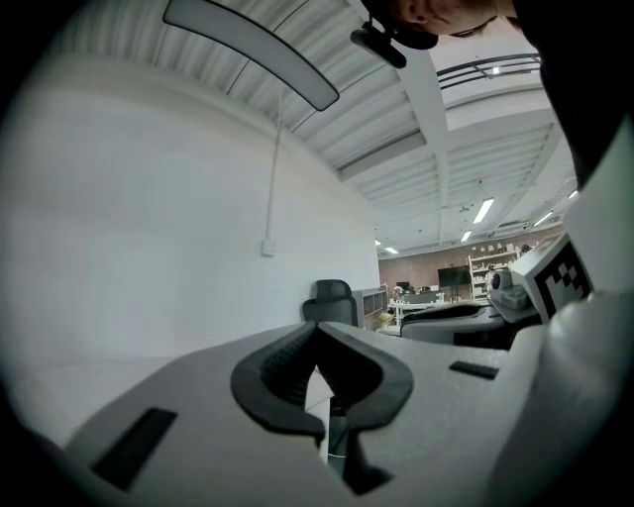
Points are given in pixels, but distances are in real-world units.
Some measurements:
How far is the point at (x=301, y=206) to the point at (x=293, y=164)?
Around 0.43m.
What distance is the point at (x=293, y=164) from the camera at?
Around 1.26m.
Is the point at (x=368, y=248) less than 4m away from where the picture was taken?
Yes.
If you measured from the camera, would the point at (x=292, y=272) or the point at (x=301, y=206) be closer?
The point at (x=292, y=272).
